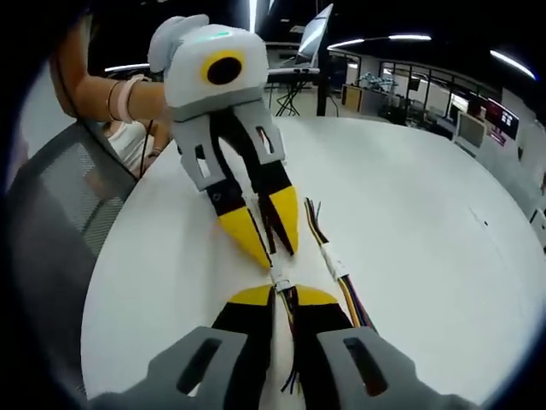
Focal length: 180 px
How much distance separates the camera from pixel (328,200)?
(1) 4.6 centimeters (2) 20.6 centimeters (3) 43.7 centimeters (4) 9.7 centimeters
(2)
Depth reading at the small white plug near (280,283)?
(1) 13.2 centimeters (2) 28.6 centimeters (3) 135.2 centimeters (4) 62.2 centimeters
(1)
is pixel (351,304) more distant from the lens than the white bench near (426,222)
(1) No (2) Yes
(1)
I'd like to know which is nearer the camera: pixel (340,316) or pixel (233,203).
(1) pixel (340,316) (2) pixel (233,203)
(1)
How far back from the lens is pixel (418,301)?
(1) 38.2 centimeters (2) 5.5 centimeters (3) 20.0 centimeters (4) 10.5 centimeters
(4)
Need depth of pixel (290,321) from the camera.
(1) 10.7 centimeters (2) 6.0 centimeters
(1)
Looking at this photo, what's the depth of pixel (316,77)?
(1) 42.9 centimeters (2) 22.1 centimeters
(1)
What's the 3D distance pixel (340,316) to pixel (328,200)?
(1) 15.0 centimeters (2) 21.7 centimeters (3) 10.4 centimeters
(1)
